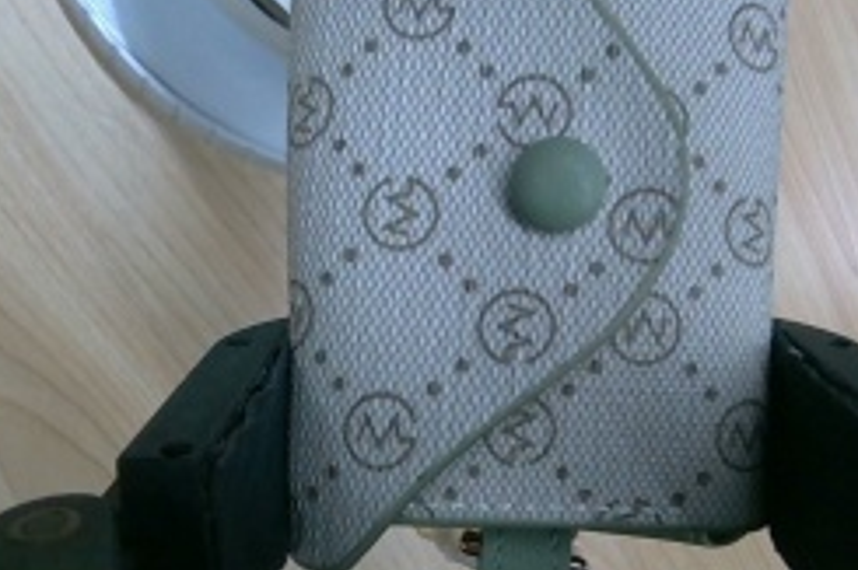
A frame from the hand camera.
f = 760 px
[request] To pick up the snap button, how wide is it across in centimetres? No need to be exact. Leave out the unit.
[reply] 1
[request] What depth does the camera see the snap button at in centimetres? No need to be exact. Leave out the unit.
[reply] 8
